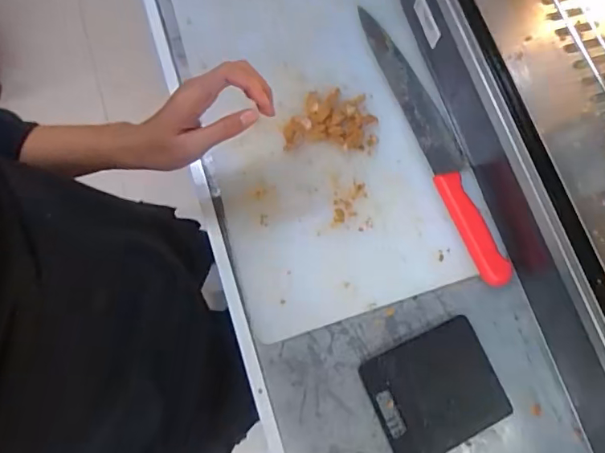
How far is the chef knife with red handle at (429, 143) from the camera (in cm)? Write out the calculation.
Edge pixels: (366, 10), (496, 286)
Actual size: about 35.9 cm
Apparent size = sqrt((496 - 366)^2 + (286 - 10)^2) = 305 px
Focal length: about 490 px
Depth = focal length * actual size / apparent size = 490 * 35.9 / 305 = 57.7 cm
